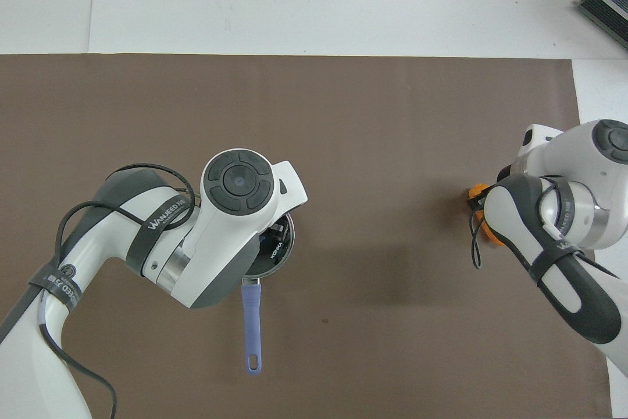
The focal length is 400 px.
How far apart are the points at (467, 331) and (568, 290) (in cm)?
42.6
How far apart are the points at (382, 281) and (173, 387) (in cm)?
49.5
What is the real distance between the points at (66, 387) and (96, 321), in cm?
53.8
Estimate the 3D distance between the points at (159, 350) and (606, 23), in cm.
126.7
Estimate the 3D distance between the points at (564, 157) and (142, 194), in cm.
58.9
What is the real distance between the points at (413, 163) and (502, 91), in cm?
27.8
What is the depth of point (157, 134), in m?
0.900
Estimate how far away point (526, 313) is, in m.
0.855
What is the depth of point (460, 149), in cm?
89.8
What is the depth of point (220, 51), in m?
0.933
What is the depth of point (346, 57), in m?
0.932
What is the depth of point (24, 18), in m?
0.943
